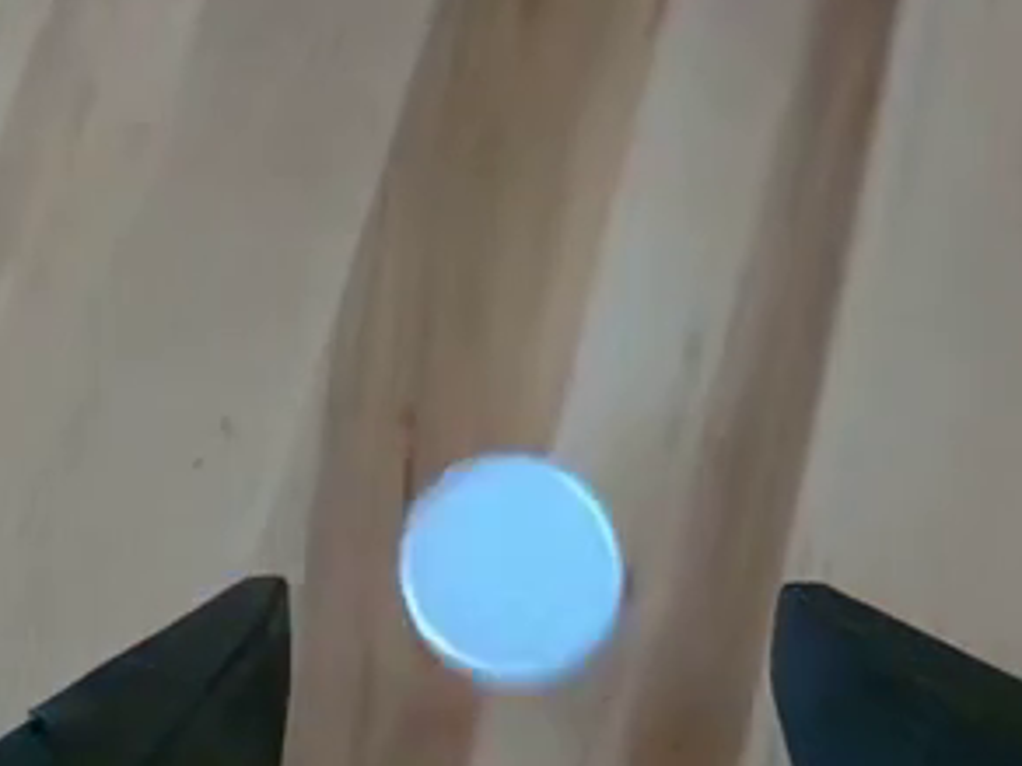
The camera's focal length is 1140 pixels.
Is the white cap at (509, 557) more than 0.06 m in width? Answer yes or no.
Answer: no
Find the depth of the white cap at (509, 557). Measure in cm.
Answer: approximately 13.3 cm
